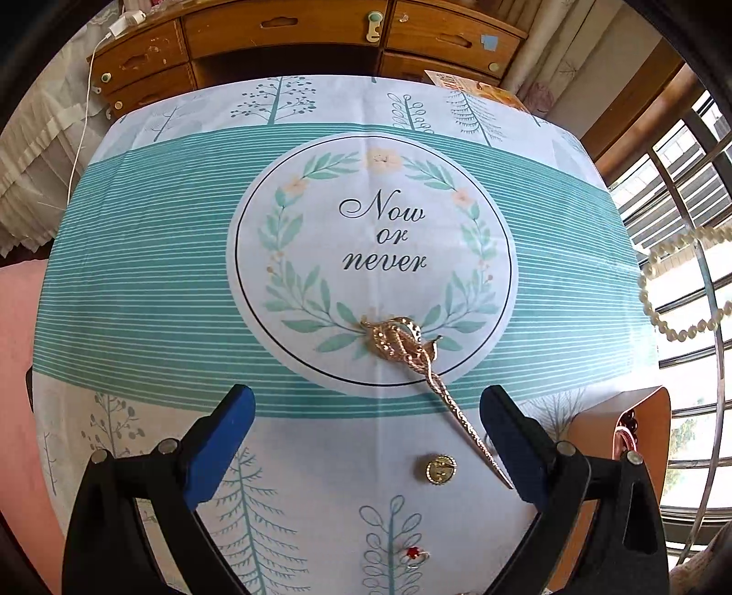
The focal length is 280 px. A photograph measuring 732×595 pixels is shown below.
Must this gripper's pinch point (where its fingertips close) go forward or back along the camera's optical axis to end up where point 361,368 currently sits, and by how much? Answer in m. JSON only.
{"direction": "forward", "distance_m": 0.025}

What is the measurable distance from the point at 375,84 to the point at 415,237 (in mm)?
204

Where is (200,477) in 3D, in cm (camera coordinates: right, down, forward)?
(-4.8, 4.9, 6.2)

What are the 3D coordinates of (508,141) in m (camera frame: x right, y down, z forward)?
(0.156, -0.183, 0.234)

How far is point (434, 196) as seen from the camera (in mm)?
195

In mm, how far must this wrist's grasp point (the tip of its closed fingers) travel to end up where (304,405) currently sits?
40

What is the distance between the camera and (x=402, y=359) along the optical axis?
156 millimetres

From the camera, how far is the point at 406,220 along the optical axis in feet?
0.605

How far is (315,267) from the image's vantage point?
168 mm

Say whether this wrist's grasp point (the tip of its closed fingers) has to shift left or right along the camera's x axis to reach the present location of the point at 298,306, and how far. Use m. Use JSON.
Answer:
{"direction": "left", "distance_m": 0.038}

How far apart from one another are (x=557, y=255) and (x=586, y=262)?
45 mm

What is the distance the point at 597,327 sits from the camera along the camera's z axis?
18.6cm

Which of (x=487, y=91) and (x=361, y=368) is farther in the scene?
(x=487, y=91)

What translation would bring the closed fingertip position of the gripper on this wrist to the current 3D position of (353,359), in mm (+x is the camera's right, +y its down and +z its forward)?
(-6, -7, 25)

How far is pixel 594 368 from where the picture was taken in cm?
17.5

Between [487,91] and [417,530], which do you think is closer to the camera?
[417,530]

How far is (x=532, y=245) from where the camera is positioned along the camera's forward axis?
0.196m

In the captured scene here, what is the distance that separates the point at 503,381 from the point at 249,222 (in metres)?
0.198

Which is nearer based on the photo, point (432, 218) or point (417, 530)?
point (417, 530)

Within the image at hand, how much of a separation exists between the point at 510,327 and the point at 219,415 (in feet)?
0.580

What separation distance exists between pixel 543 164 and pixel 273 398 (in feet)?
1.102

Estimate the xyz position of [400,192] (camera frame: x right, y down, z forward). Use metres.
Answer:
(0.026, -0.086, 0.191)

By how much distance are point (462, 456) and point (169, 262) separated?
0.745 ft

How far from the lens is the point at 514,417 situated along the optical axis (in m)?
0.082

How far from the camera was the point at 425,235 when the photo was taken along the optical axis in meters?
0.183

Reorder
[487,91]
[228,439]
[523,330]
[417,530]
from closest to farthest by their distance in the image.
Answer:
1. [228,439]
2. [417,530]
3. [523,330]
4. [487,91]

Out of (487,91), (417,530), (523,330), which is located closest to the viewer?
(417,530)
